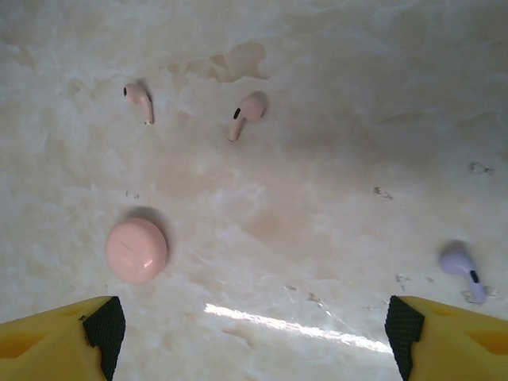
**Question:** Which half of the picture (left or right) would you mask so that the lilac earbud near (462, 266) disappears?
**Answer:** right

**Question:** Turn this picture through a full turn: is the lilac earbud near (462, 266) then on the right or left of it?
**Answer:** right

